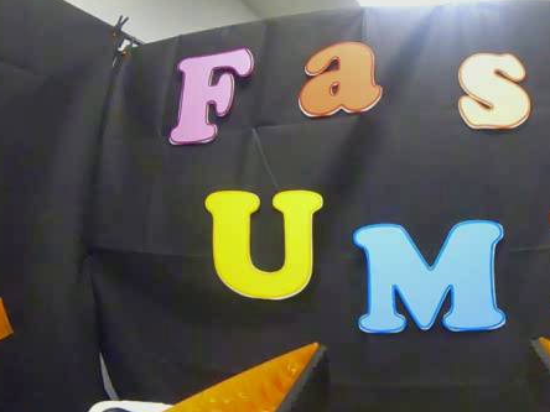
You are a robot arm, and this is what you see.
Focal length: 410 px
**is pixel (439, 188) further away than 30 cm from cam
True or false?**
true

**How far from pixel (366, 99) is pixel (393, 17) (cm)? Number only.**
29.5

**Can you tell me whether pixel (212, 406) or pixel (129, 349) is closer to the camera?**
pixel (212, 406)

**Along the viewing direction, how far away is pixel (393, 17) (cm)? Number only.**
93.9

**What's the distance from my viewpoint to pixel (119, 29) (cm)? Number only.**
128.8

**Check: pixel (366, 99) nearer than 40 cm to camera? True or false?**
false

